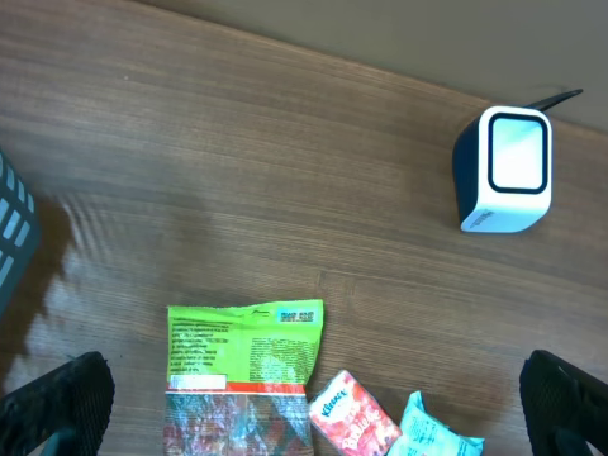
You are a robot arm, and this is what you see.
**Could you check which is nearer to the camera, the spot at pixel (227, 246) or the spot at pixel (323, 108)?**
The spot at pixel (227, 246).

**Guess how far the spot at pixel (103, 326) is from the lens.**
38.0 cm.

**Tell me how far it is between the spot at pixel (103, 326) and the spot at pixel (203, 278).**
9.8 cm.

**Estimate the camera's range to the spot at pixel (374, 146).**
49.2 cm.

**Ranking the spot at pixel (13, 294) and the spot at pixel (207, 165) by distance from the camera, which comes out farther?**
The spot at pixel (207, 165).

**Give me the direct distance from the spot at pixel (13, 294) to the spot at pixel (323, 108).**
37.3 cm.

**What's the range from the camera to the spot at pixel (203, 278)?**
40.9 cm.

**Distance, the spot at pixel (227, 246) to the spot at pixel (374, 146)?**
21.2 cm.

